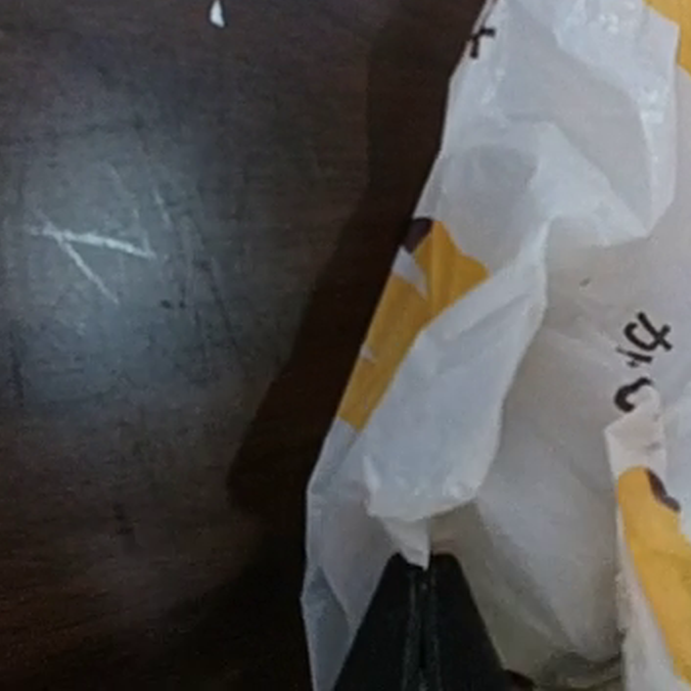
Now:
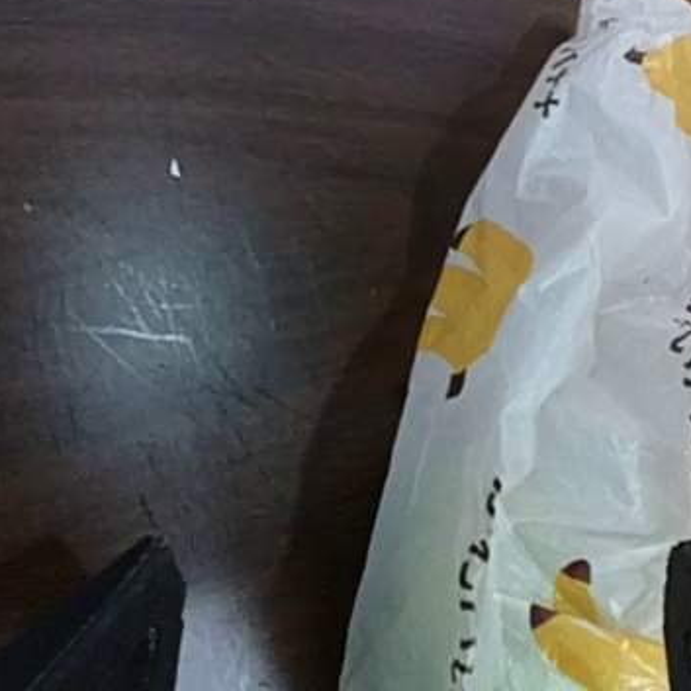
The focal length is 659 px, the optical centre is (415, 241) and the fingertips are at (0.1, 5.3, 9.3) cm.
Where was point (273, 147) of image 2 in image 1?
[350, 15]
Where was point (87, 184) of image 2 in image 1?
[84, 13]
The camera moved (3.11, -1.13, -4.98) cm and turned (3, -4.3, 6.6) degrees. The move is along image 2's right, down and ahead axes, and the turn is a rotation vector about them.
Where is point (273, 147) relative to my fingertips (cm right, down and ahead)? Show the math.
In image 1: (350, 15)
Lens distortion: small
Corrected for the turn = (350, 15) rotated by (-3, 4.3, -6.6) degrees = (377, 60)
Disparity in x = 377 - 273 = 104 px
Pixels from centre = 377 - 415 = -38 px
Depth = (focal length × move right - pixels from centre × move ahead) / disparity = (659 × 3.11 - (-38) × (-4.98)) / 104 = (2049.49 - 189.24) / 104 = 1860.25 / 104 = 17.9 cm
Right of the camera ≈ -4.0 cm
Down from the camera ≈ -2.6 cm
From the fingertips = (right, down, depth) - fingertips = (-4.0, -2.6, 17.9) - (0.1, 5.3, 9.3) = (-4.1, -7.9, 8.6) cm
Would closing now pinch that exact spot? no
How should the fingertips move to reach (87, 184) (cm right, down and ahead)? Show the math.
In image 1: (84, 13)
Lens distortion: too large to triangulate
Estimated depth ≈ 14.4 cm
Right of the camera ≈ -7.9 cm
Down from the camera ≈ -1.3 cm
From the fingertips = (right, down, depth) - fingertips = (-7.9, -1.3, 14.4) - (0.1, 5.3, 9.3) = (-8.0, -6.6, 5.1) cm
Would closing now pinch that exact spot? no
